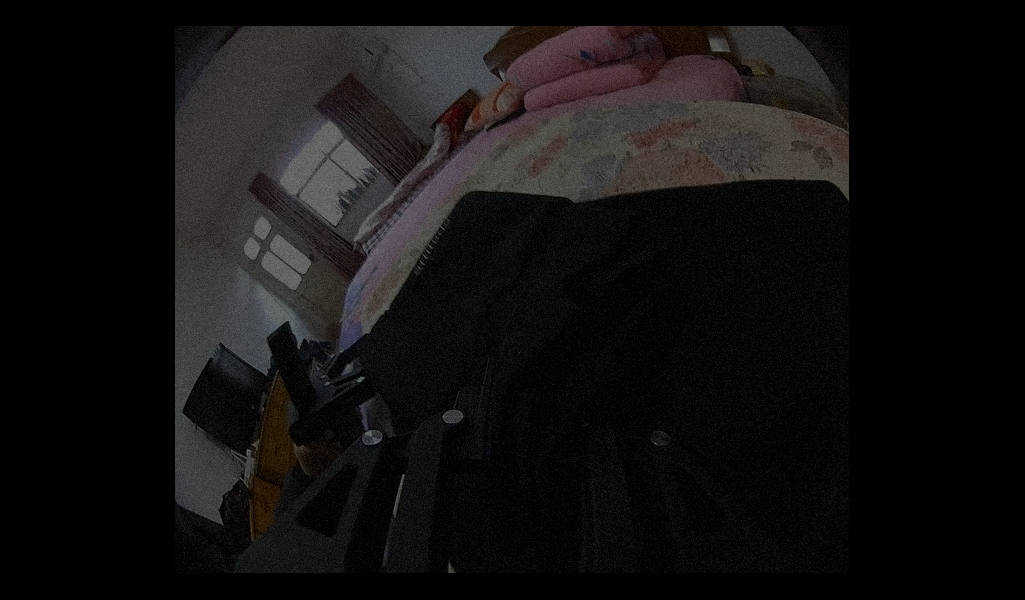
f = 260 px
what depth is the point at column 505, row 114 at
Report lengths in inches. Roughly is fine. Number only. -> 47
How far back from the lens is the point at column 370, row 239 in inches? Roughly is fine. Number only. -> 98
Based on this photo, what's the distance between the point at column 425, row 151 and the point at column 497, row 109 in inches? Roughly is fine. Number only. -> 116
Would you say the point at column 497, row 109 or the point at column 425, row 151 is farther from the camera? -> point at column 425, row 151
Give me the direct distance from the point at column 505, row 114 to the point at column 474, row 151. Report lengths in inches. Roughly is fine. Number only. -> 12
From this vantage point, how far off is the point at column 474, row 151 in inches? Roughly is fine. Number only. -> 49
